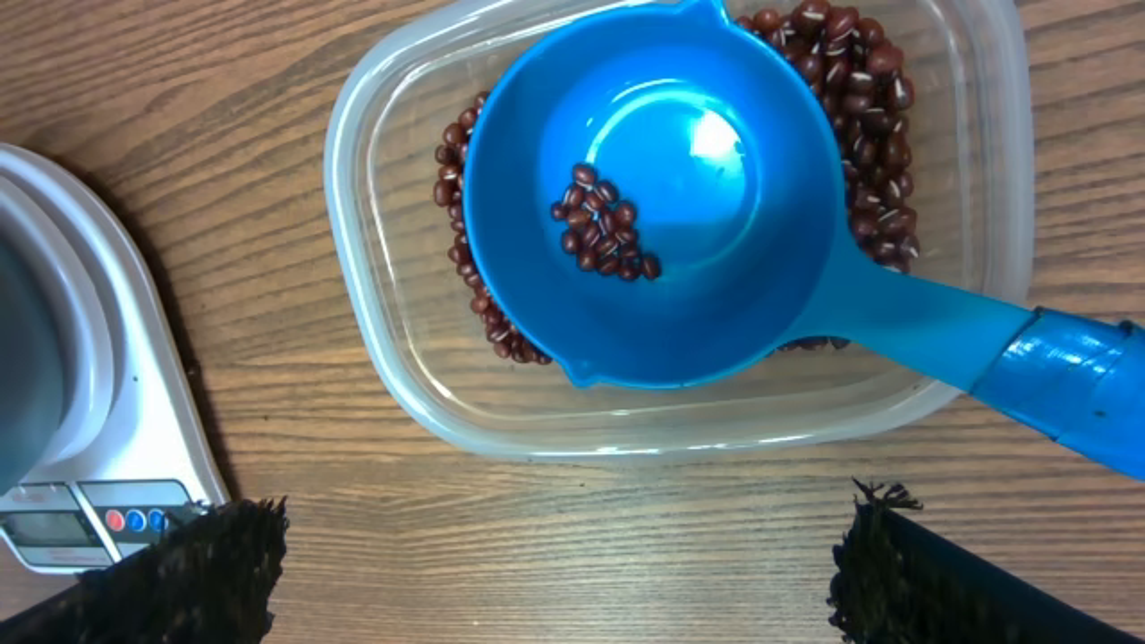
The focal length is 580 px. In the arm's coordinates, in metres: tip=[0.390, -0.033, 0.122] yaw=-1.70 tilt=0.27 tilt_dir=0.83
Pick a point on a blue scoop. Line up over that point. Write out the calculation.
Blue scoop: at (653, 95)
Where the gripper would land: (618, 395)
Error right in the picture ~ 0.003 m
Error up in the picture ~ 0.075 m
Picture right, in the arm's axes = (cos(yaw), sin(yaw)) = (cos(-1.70), sin(-1.70)) = (-0.129, -0.992)
Picture up, in the arm's axes = (-sin(yaw), cos(yaw)) = (0.992, -0.129)
Move = error right * picture right + error up * picture up = 0.003 * (-0.129, -0.992) + 0.075 * (0.992, -0.129) = (0.074, -0.013) m
New position = tip + move = (0.390, -0.033) + (0.074, -0.013) = (0.464, -0.046) m
Distance to move = sqrt(0.074**2 + (-0.013)**2) = 0.075 m
Lined up before the move (within 0.02 m)? 0.075 >= 0.02, so no
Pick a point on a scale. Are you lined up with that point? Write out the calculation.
Scale: at (120, 476)
Where the gripper would land: (618, 395)
Error right in the picture ~ -0.245 m
Error up in the picture ~ -0.089 m
Picture right, in the arm's axes = (cos(yaw), sin(yaw)) = (cos(-1.70), sin(-1.70)) = (-0.129, -0.992)
Picture up, in the arm's axes = (-sin(yaw), cos(yaw)) = (0.992, -0.129)
Move = error right * picture right + error up * picture up = -0.245 * (-0.129, -0.992) + (-0.089) * (0.992, -0.129) = (-0.057, 0.255) m
New position = tip + move = (0.390, -0.033) + (-0.057, 0.255) = (0.333, 0.222) m
Distance to move = sqrt((-0.057)**2 + 0.255**2) = 0.261 m
Lined up (within 0.02 m)? 0.261 >= 0.02, so no
